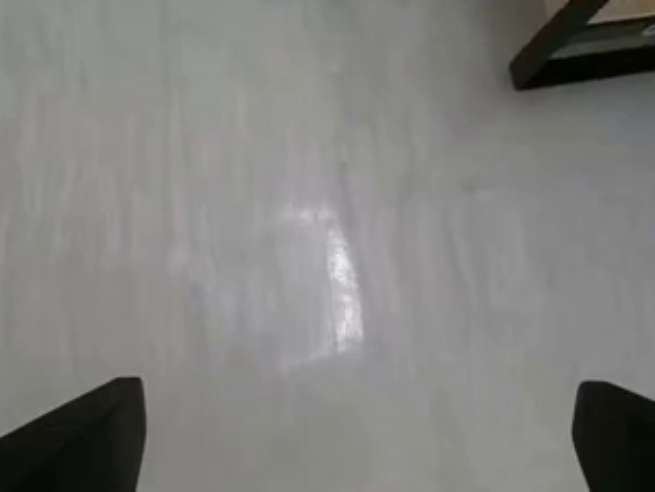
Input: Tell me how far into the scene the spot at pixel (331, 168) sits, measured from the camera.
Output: About 26.6 cm
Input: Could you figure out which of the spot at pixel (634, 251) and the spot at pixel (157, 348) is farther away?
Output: The spot at pixel (634, 251)
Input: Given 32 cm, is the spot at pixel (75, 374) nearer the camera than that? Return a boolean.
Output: True
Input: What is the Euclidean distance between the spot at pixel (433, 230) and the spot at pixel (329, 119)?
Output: About 5.9 cm
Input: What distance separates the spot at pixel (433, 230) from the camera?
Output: About 26.7 cm
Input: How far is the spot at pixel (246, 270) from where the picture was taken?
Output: About 25.2 cm
